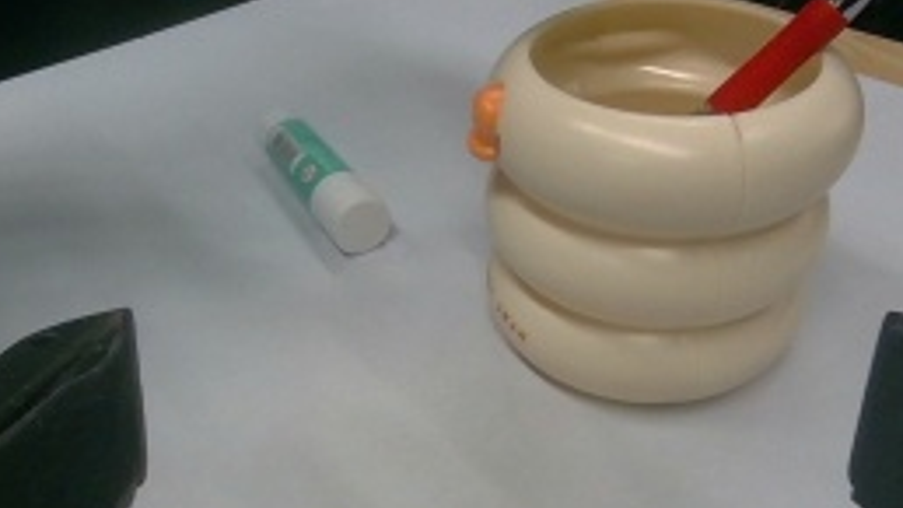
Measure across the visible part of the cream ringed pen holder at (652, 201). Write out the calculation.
Real span ≈ 12.7 cm
Opposite edges: (665, 1), (665, 401)
Span in pixels = 401 − 1 = 400 px
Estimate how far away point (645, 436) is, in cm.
23.3
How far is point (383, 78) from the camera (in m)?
0.434
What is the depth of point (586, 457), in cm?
23.0
